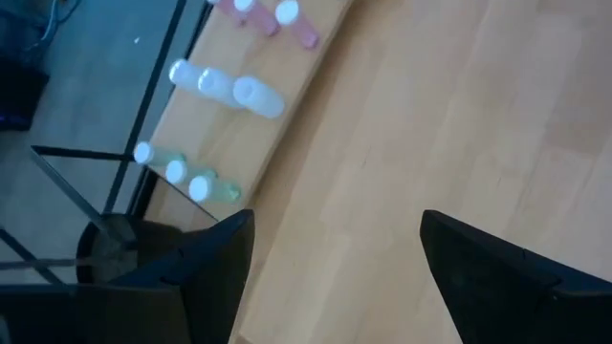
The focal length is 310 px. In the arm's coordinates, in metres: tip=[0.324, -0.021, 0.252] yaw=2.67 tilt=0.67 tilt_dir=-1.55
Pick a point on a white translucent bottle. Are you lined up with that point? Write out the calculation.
White translucent bottle: at (255, 96)
Spot straight below the gripper: (401, 239)
Offset right in the picture ≈ -0.128 m
Offset up in the picture ≈ 0.149 m
Picture right, in the arm's axes = (cos(yaw), sin(yaw)) = (cos(2.67), sin(2.67)) = (-0.891, 0.454)
Picture up, in the arm's axes = (-sin(yaw), cos(yaw)) = (-0.454, -0.891)
Move = offset right × picture right + offset up × picture up = -0.128 × (-0.891, 0.454) + 0.149 × (-0.454, -0.891) = (0.046, -0.191) m
Target = tip + move = (0.324, -0.021) + (0.046, -0.191) = (0.370, -0.212) m
Distance to move = √(0.046² + (-0.191)²) = 0.196 m
Lined up (within 0.02 m)? 0.196 ≥ 0.02, so no
